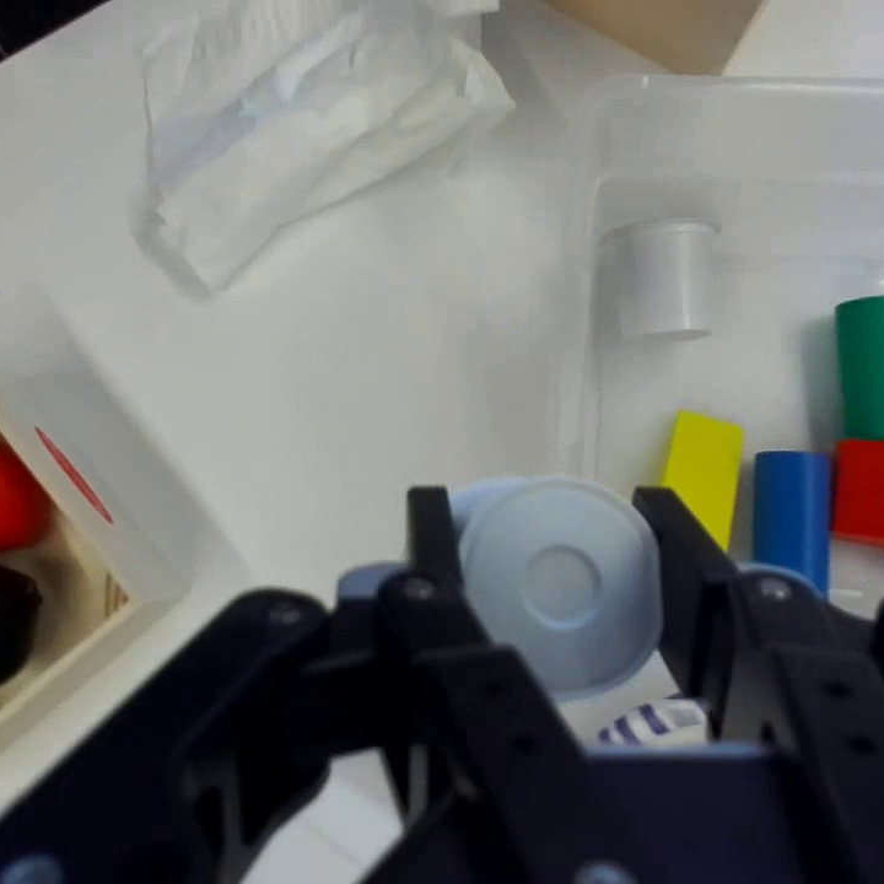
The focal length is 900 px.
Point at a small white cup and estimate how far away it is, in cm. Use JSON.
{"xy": [655, 253], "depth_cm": 37.9}
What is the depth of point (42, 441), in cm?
39.1
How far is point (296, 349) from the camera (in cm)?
42.7
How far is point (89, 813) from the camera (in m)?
0.085
